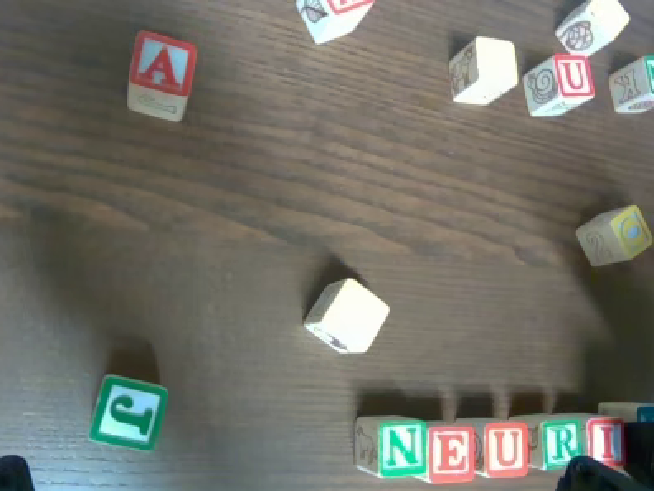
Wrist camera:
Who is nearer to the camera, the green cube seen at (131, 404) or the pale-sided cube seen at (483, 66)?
the green cube
